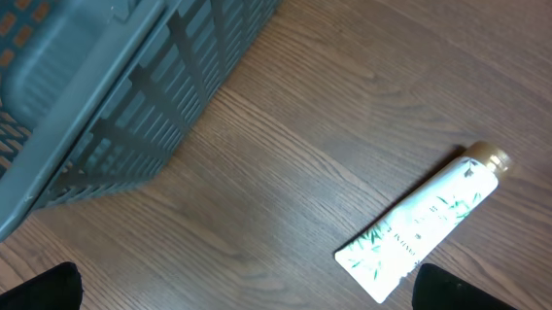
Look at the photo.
Input: Suppose something hits the gold cap near x=484, y=151 on the side next to the tube. Does the gold cap near x=484, y=151 move left or right in the image? Answer in JSON.
Output: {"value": "right"}
Input: As the camera sees it, on which side, left or right, is the tube free to be touched without a sideways swipe also catching the gold cap near x=484, y=151? Answer in JSON.
Output: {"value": "left"}
Input: If the camera rolled a half turn around its lens axis, which side of the image would the grey basket near x=62, y=123 be on, left or right? Answer in JSON.
Output: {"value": "right"}
